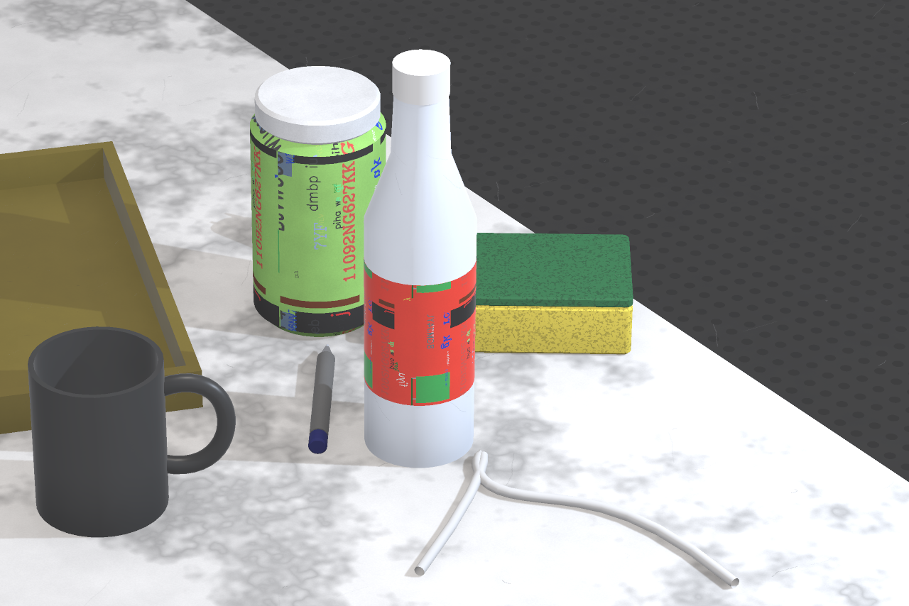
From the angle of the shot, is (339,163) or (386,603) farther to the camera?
(339,163)

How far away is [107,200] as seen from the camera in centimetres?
218.3

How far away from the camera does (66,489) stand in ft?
6.125

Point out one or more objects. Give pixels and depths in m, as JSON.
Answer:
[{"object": "mug", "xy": [110, 430], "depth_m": 1.846}, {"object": "jar", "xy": [313, 196], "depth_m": 2.000}]

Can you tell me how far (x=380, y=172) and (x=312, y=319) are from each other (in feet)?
0.311

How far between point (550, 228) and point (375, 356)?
1.479 metres

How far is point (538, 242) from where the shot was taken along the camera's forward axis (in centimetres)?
207.5

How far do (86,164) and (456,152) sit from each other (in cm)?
133.4

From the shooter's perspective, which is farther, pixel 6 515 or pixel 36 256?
pixel 36 256

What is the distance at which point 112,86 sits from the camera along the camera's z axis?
231.9cm

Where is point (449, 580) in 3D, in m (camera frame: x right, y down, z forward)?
(-0.002, 0.144, 1.848)

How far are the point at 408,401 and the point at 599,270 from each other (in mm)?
183

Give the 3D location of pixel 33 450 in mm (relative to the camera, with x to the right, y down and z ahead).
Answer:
(-221, 78, 1881)

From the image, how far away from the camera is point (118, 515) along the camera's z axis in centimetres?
187.4

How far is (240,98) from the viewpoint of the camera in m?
2.306

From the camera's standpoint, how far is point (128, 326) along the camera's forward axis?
2.056m

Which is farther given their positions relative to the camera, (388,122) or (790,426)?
(388,122)

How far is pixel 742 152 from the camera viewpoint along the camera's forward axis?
3.518 meters
